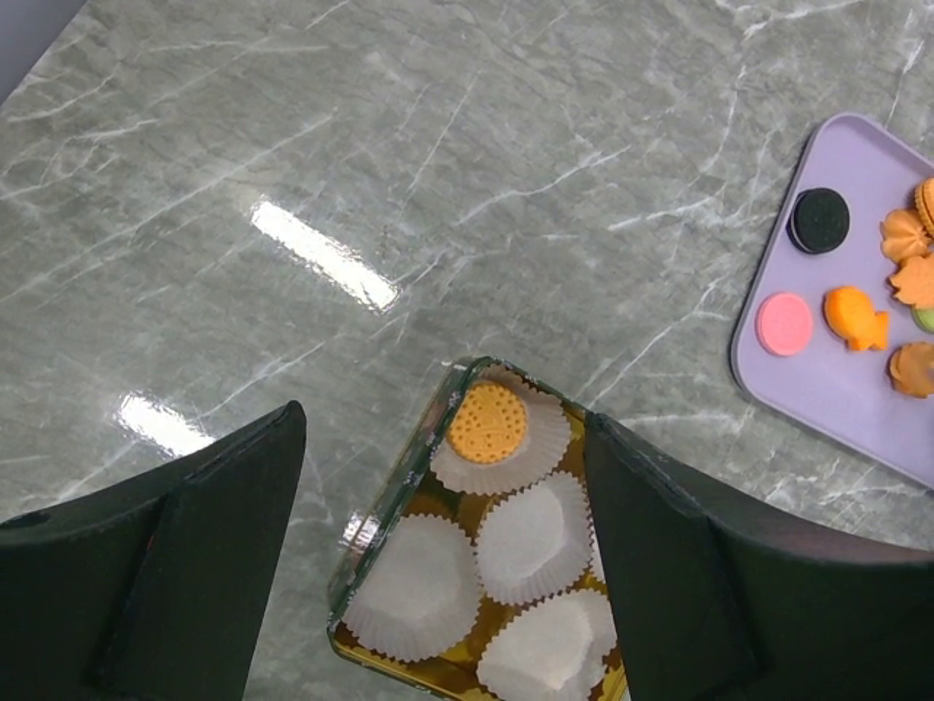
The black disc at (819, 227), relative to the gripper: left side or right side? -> right
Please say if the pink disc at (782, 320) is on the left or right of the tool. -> right
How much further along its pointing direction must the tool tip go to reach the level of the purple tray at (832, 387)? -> roughly 16.8 cm
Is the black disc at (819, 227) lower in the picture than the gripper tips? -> no
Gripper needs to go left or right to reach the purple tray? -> right
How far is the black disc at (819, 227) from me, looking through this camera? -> roughly 39.6 cm
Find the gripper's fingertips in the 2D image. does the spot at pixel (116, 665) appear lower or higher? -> lower
